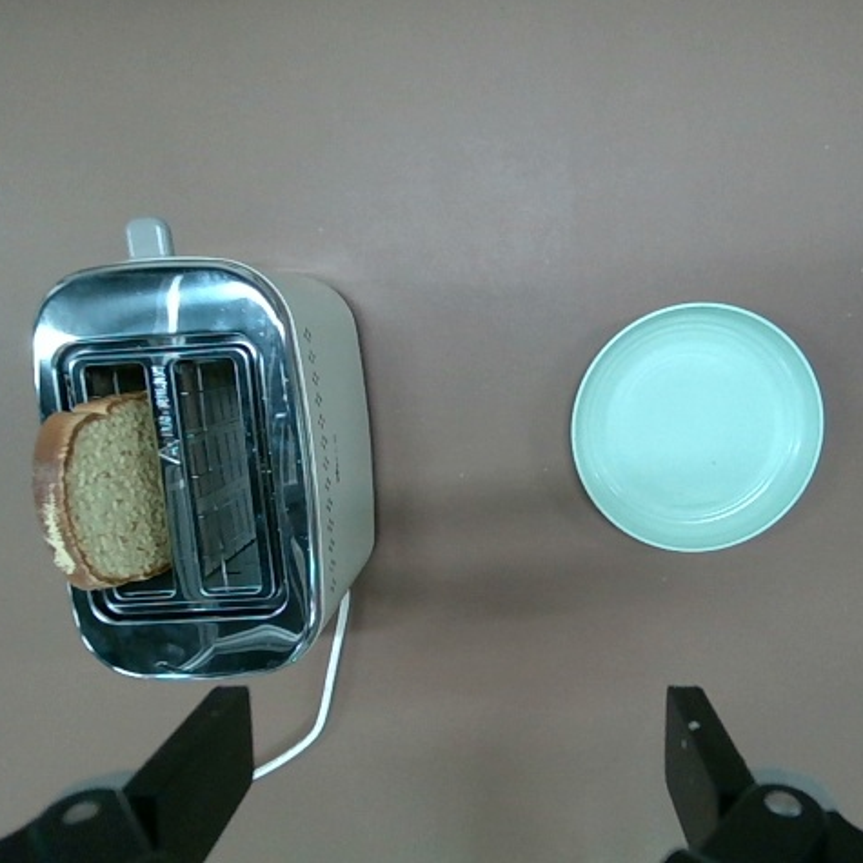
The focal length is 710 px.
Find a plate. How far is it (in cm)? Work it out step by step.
Position in the image: (700, 400)
Edges: (571, 427), (822, 427)
Span in pixels = 822 - 571 = 251 px
Real span ~ 19.9 cm
Depth = focal length * real span / span in pixels = 710 * 19.9 / 251 = 56.3 cm
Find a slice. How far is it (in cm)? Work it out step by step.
Position in the image: (97, 467)
Edges: (86, 403), (112, 585)
Span in pixels = sqrt((112 - 86)**2 + (585 - 403)**2) = 184 px
Real span ~ 10.1 cm
Depth = focal length * real span / span in pixels = 710 * 10.1 / 184 = 39.0 cm
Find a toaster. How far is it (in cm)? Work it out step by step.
Position in the image: (242, 355)
Edges: (184, 259), (236, 675)
Span in pixels = sqrt((236 - 184)**2 + (675 - 259)**2) = 419 px
Real span ~ 24.6 cm
Depth = focal length * real span / span in pixels = 710 * 24.6 / 419 = 41.7 cm
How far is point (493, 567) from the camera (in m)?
0.600
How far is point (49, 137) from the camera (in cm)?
55.1
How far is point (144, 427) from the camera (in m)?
0.415
